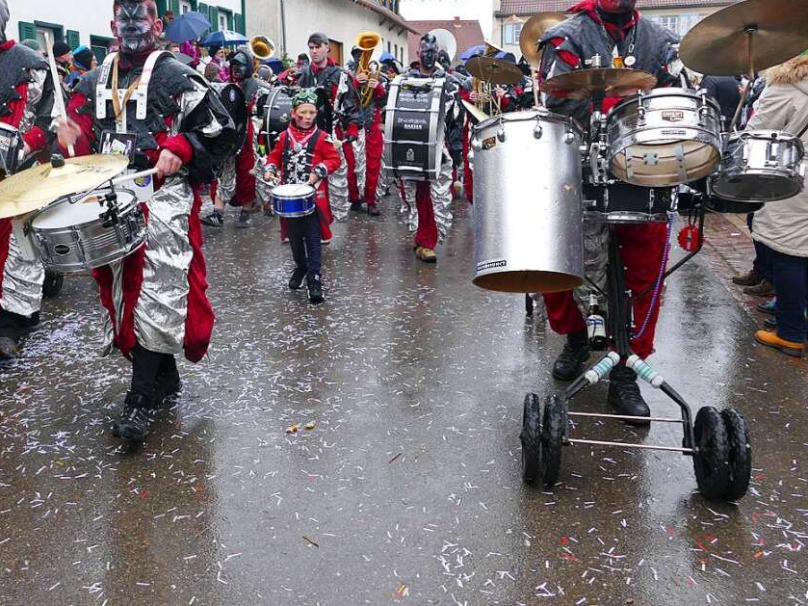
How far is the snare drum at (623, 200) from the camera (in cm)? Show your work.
Edges: (583, 202), (675, 202)
Physical size ≈ 38.3 cm
Size in pixels = 675 − 583 = 92 px
Focal length ≈ 750 px
Distance from the camera = focal length × physical size ÷ size in pixels = 750 × 38.3 ÷ 92 = 312.2 cm
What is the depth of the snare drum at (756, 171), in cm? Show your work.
Edges: (710, 179), (804, 178)
Physical size ≈ 37.2 cm
Size in pixels = √((804 − 710)² + (179 − 178)²) = 94 px
Distance from the camera = focal length × physical size ÷ size in pixels = 750 × 37.2 ÷ 94 = 296.8 cm
